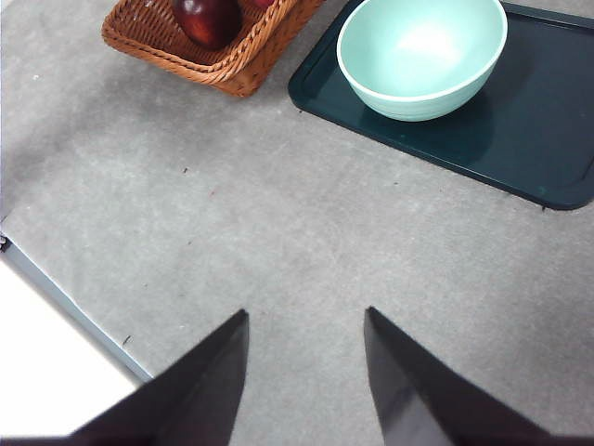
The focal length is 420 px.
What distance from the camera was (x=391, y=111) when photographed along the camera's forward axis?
1.019 ft

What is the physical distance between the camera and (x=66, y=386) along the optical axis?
0.339 meters

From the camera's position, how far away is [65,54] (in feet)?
1.768

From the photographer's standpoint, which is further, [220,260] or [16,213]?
[16,213]

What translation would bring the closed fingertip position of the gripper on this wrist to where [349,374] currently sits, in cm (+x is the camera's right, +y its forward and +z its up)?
(2.9, 15.8, -7.3)

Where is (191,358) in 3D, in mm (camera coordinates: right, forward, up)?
(-25, 92, -30)

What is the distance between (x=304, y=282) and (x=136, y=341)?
14.5 cm

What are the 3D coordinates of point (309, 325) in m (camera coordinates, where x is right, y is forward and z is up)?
(0.004, 0.302, -0.075)

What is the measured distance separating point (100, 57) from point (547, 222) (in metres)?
0.515

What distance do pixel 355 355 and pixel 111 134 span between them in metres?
0.345

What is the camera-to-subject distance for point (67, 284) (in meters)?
0.382

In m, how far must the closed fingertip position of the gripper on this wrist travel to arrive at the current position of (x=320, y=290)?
0.189

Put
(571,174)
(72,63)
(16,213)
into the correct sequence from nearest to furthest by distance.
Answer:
(571,174)
(16,213)
(72,63)

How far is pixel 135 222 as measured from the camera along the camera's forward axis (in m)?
0.390

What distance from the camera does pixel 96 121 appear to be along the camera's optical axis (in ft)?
1.531

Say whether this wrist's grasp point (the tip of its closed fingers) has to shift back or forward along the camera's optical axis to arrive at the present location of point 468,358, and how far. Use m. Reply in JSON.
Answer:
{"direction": "forward", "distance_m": 0.142}

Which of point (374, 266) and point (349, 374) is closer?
point (349, 374)

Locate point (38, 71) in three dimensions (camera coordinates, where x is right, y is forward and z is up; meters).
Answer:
(-0.343, 0.541, 0.194)

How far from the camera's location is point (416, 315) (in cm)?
28.4

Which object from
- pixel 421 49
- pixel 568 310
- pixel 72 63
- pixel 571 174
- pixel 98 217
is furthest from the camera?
pixel 72 63

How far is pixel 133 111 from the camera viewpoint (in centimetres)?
45.6

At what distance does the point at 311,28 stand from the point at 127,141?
22.4 centimetres

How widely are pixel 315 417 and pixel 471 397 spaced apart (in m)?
0.224

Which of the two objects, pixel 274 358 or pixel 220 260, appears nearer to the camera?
pixel 274 358

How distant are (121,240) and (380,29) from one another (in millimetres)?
295

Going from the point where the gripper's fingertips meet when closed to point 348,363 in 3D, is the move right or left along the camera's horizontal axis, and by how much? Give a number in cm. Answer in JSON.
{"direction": "right", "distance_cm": 2.9}

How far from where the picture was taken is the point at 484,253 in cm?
28.9
